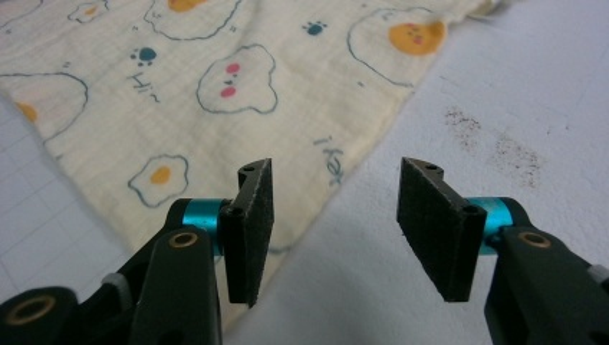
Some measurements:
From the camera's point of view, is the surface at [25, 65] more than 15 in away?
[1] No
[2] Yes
1
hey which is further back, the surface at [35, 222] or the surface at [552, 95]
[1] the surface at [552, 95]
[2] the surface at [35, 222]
1
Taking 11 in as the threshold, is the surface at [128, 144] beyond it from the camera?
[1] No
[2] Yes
1
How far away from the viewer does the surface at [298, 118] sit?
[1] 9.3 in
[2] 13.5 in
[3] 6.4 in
3
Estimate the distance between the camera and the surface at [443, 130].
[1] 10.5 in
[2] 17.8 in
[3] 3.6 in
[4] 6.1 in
4
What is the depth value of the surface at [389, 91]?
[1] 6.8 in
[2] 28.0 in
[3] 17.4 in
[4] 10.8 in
1
